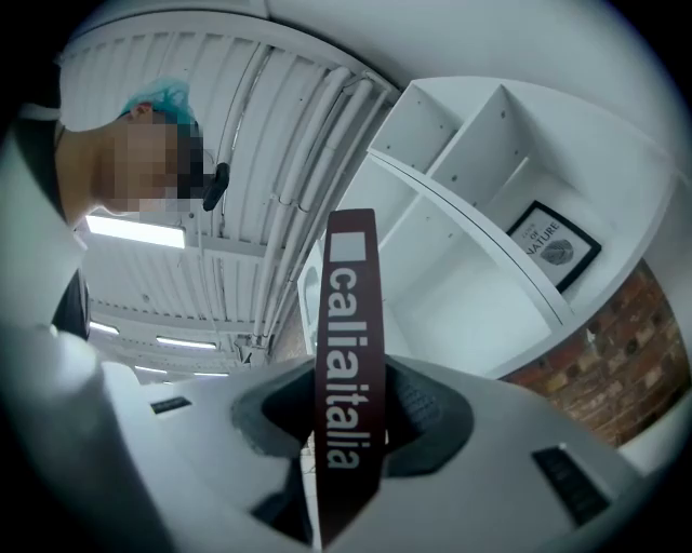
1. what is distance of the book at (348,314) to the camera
About 9.0cm
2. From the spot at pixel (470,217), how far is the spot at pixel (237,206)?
About 177.1cm
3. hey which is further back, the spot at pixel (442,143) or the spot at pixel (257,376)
The spot at pixel (442,143)
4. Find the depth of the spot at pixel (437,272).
About 48.6cm
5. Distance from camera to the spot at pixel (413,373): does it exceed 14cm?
No
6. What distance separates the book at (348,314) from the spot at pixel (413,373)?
About 4.7cm
